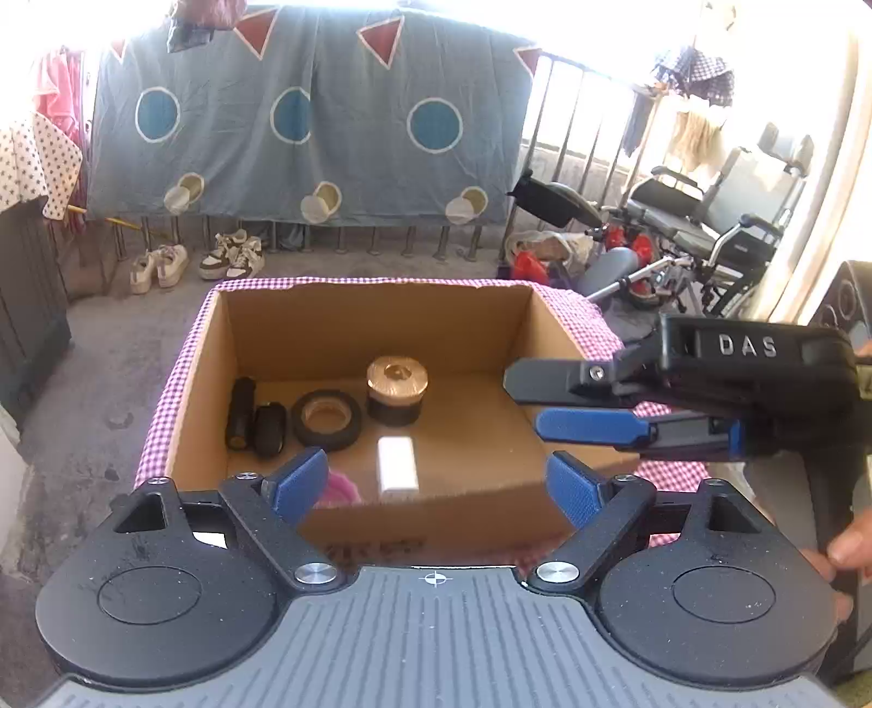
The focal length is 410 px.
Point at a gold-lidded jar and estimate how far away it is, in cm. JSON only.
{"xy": [397, 389], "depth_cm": 34.4}
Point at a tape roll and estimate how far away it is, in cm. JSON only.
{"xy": [327, 419], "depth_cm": 34.9}
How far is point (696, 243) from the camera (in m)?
1.01
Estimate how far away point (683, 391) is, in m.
0.11
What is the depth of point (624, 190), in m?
1.65
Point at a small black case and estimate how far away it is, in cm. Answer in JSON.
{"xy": [270, 430], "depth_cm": 32.2}
